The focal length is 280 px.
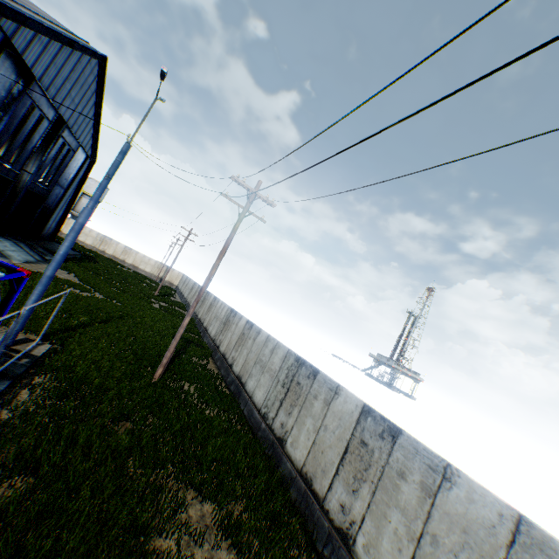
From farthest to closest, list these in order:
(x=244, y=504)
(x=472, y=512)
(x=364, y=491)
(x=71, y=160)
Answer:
(x=71, y=160)
(x=244, y=504)
(x=364, y=491)
(x=472, y=512)

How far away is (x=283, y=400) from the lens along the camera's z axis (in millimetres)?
10969

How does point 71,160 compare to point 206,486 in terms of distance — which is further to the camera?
point 71,160

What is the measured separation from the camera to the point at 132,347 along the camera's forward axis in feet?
47.1

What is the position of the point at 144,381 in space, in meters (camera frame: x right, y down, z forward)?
(-5.38, 4.05, 11.13)

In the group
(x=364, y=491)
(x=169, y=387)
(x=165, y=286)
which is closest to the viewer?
(x=364, y=491)

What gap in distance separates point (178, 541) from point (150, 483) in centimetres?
135

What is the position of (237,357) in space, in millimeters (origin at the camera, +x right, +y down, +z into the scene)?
(-2496, 4606, 16469)

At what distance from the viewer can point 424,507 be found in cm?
561

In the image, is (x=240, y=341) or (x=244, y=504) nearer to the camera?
(x=244, y=504)

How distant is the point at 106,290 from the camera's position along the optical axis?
78.0 feet

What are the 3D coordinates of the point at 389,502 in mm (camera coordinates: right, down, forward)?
(2438, 4925, 6168)

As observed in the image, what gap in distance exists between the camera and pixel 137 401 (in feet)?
29.7

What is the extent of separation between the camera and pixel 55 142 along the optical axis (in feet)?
75.7

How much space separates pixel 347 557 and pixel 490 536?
3274 mm

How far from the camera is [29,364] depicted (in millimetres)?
8570

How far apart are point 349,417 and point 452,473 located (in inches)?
115

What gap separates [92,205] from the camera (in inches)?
374

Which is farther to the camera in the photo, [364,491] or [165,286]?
[165,286]

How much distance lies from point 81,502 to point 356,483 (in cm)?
593

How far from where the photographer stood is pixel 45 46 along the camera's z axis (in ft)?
55.0

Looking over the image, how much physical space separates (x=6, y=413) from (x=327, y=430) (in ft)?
27.1

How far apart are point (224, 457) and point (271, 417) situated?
2.78 m
